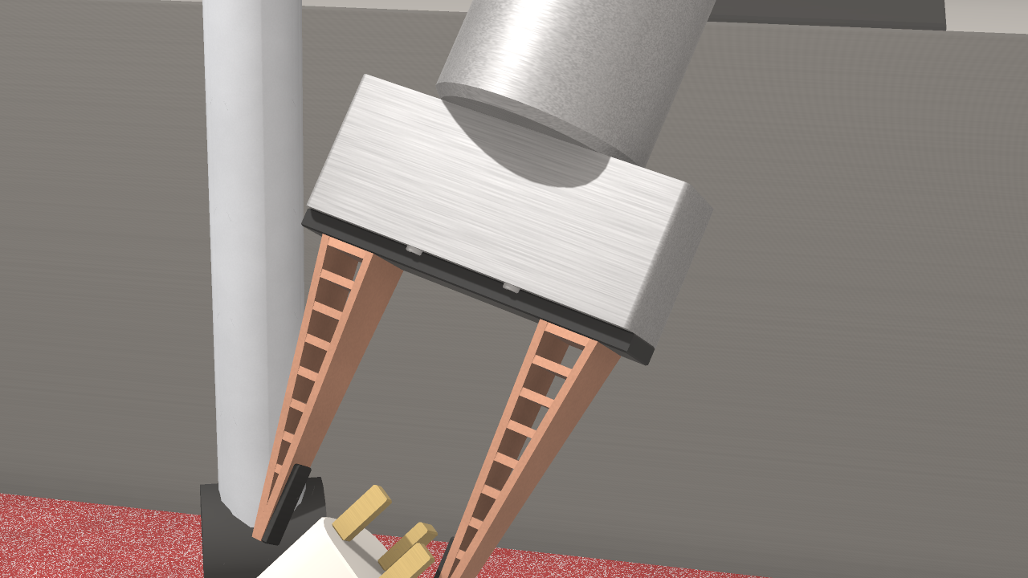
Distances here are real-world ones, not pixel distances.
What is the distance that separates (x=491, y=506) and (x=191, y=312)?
0.98 m

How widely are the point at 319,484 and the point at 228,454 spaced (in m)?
0.06

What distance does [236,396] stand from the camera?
3.058 feet

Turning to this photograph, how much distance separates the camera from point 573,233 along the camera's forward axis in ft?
1.58

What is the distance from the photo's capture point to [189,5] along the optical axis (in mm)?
1366

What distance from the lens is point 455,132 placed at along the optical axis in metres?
0.50

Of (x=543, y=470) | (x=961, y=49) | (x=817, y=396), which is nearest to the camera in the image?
(x=543, y=470)

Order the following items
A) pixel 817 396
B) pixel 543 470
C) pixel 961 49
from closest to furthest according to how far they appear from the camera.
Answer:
pixel 543 470 < pixel 961 49 < pixel 817 396

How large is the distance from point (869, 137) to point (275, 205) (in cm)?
54.9

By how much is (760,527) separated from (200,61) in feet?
1.93

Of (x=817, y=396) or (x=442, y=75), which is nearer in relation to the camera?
(x=442, y=75)

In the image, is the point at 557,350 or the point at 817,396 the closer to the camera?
the point at 557,350

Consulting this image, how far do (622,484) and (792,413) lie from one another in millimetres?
152

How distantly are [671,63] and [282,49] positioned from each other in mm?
400

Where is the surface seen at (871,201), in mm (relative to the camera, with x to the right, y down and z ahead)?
(269, -66, 1280)

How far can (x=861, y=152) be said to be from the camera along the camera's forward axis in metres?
1.27

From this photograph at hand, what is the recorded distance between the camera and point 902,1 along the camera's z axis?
226.8 centimetres

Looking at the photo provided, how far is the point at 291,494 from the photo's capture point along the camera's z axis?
510mm

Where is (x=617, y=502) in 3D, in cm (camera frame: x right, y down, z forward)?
(8.4, 17.5, 139.2)

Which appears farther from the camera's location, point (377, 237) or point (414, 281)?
point (414, 281)

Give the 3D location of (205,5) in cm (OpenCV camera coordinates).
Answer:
(-15.5, -14.2, 85.3)

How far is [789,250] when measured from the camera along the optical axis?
4.280 feet

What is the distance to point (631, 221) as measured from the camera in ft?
1.57
